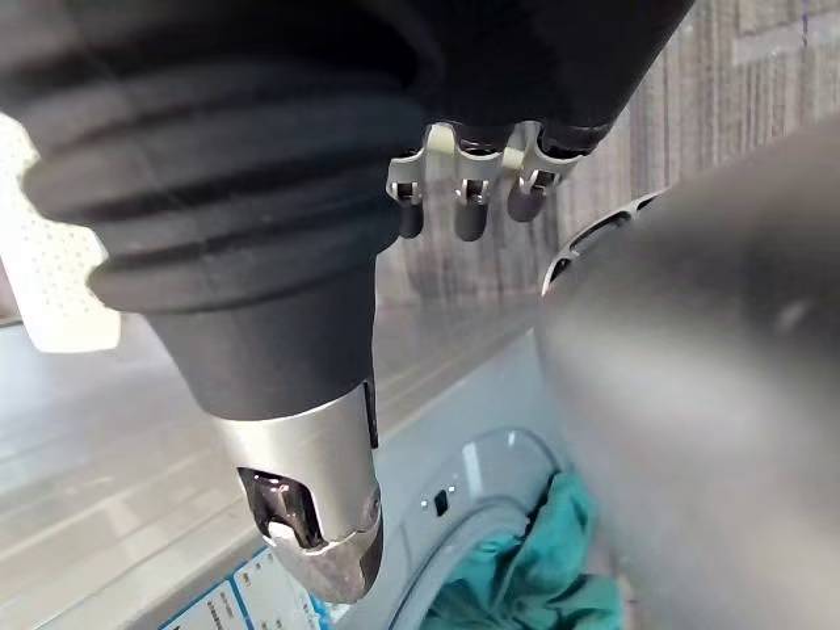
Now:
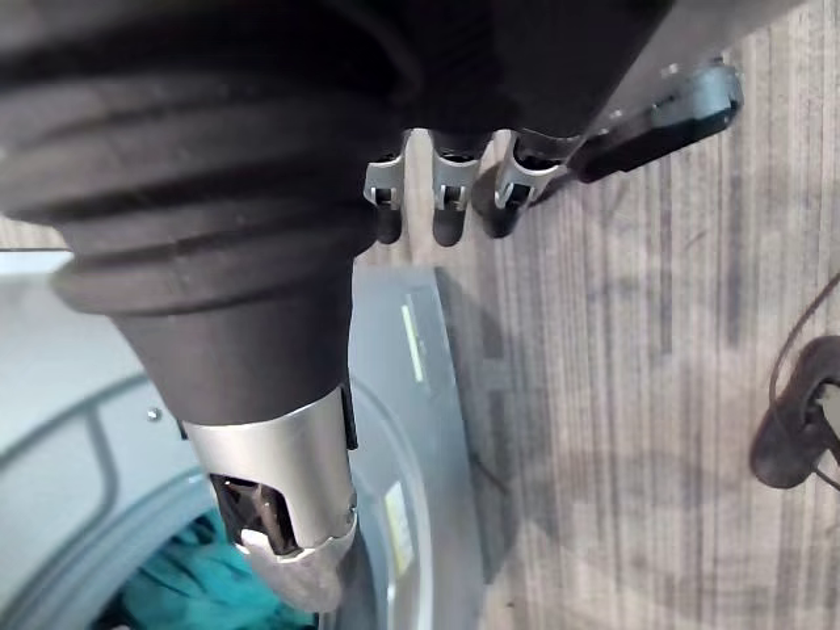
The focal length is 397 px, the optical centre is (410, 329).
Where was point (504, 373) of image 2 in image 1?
hidden
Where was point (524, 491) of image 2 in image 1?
hidden
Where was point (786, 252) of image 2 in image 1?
out of view
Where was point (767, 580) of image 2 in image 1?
out of view
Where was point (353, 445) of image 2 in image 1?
on the gripper
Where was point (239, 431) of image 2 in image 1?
on the gripper
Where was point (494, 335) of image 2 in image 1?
hidden
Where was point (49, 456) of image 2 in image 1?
hidden
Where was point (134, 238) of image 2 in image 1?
on the gripper
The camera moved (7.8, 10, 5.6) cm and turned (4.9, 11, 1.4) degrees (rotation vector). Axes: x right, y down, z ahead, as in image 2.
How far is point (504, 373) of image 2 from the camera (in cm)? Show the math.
Same point in image 1: hidden, so can't triangulate
Estimated depth ~ 58.0 cm
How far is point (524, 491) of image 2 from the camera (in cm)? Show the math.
Same point in image 1: hidden, so can't triangulate
Estimated depth ~ 61.1 cm
